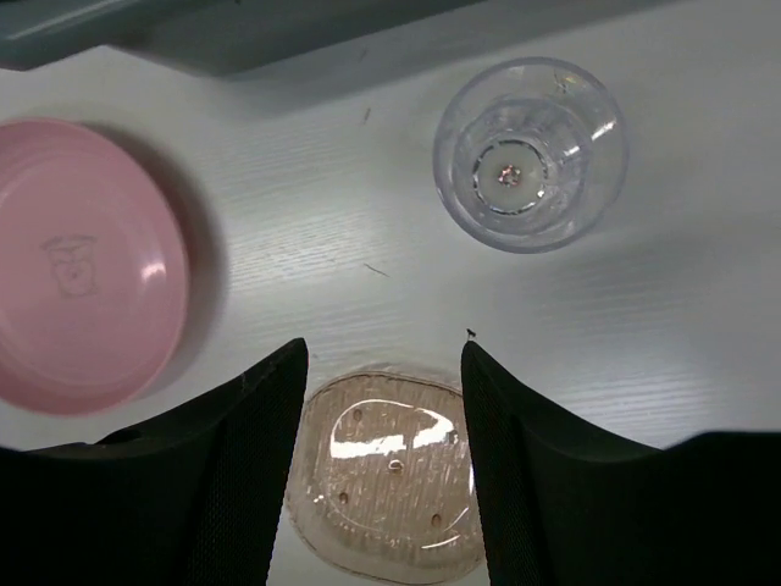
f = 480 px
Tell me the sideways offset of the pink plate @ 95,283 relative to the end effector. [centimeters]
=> Left 21.1 centimeters
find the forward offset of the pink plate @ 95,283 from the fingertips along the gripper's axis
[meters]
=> Approx. 0.136 meters
